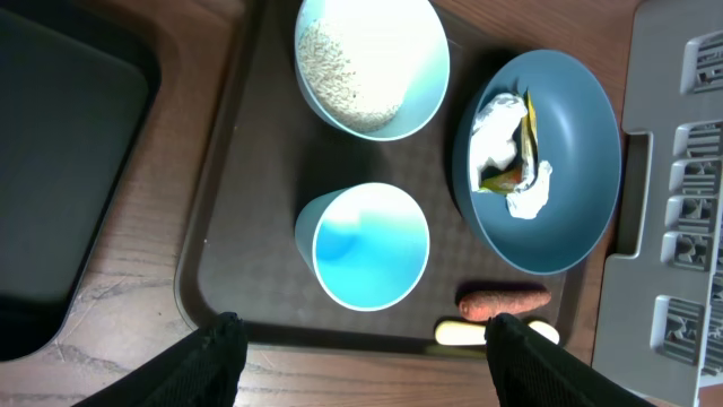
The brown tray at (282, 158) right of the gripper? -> No.
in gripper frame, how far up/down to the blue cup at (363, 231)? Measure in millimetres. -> Shift 76 millimetres down.
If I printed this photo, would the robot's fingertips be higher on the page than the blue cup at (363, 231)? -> No.
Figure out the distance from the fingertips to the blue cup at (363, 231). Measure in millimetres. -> Distance is 198 millimetres.
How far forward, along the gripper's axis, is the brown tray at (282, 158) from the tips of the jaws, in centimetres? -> That'd be 19.2 centimetres.
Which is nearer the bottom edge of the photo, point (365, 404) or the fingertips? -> Point (365, 404) is closer to the bottom edge than the fingertips.
